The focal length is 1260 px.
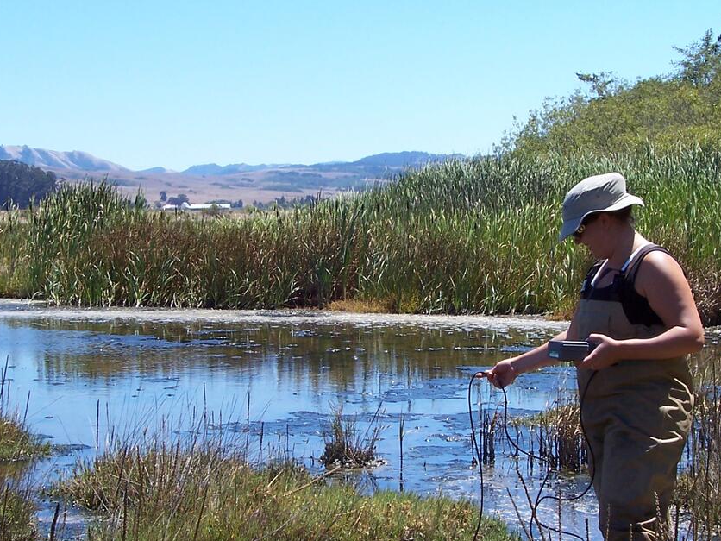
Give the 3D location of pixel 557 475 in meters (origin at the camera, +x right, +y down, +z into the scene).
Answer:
(1.45, 1.51, 9.19)

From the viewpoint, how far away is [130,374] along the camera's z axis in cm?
1434

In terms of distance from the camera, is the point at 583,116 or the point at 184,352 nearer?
the point at 184,352

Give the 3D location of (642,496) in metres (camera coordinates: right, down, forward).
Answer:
(1.01, 0.81, 4.48)

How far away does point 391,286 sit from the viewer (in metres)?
21.8

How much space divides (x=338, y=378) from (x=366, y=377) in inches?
12.7

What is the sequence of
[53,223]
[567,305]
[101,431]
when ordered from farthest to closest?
[53,223], [567,305], [101,431]

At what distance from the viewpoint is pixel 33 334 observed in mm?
18611

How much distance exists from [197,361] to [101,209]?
9798mm

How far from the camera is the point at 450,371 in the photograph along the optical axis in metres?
14.9

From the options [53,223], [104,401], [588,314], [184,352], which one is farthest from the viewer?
[53,223]

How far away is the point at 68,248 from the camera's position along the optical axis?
2402 cm

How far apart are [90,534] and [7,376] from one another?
27.9 feet

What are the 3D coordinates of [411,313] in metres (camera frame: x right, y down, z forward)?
(0.87, 0.73, 21.33)

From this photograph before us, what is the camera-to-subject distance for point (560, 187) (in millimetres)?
26624

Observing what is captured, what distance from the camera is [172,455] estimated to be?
24.6 feet

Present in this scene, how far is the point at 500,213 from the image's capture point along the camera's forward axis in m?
23.9

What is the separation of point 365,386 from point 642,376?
9238 mm

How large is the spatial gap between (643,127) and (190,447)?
4213 centimetres

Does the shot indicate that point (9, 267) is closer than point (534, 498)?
No

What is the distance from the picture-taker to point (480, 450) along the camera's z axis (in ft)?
33.0

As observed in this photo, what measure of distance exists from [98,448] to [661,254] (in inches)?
208

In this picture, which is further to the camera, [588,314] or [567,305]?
[567,305]
